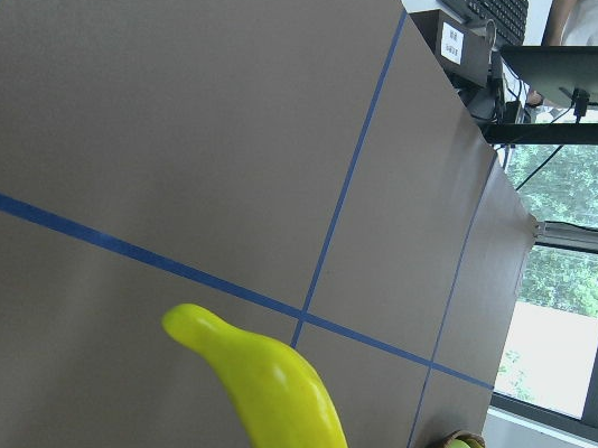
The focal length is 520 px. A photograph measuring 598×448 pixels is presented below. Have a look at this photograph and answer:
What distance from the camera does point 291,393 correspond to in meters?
0.19

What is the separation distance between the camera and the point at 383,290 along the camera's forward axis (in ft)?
2.33

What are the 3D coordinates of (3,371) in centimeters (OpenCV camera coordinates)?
(-19.1, 9.5, 32.8)

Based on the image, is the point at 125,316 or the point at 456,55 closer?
the point at 125,316

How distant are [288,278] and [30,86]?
1.015 feet

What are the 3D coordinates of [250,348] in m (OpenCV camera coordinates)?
(-0.019, 0.049, 0.201)

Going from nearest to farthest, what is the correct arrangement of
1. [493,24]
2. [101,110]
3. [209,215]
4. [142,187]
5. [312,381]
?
[312,381] < [101,110] < [142,187] < [209,215] < [493,24]

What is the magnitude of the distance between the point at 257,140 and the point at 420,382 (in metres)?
0.56

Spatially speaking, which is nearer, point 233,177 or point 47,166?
point 47,166

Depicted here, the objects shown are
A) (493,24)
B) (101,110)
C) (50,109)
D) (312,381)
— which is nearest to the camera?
(312,381)

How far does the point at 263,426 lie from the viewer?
0.19 meters

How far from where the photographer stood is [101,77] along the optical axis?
0.35 meters

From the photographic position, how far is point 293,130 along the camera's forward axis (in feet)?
1.71

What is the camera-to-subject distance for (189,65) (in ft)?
1.35

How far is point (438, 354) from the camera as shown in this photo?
89.6cm

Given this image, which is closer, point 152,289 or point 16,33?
point 16,33

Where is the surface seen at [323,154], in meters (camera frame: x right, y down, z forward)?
(0.026, -0.075, 0.562)

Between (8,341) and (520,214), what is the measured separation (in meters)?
1.06

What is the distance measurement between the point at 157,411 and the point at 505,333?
0.95 meters

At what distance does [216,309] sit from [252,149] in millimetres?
150

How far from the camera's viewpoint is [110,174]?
369 mm

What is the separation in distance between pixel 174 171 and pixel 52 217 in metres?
0.10

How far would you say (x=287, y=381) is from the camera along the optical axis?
19.4 cm
